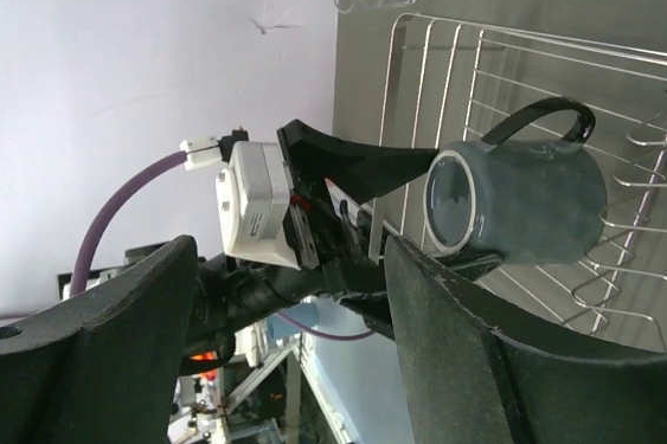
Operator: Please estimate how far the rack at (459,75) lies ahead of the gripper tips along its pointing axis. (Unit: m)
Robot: 0.340 metres
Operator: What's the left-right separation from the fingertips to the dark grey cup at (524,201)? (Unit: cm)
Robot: right: 14.0 centimetres
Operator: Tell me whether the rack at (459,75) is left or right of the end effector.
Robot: right
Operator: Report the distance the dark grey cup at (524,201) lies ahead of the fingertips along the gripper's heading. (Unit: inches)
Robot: 3.6 inches
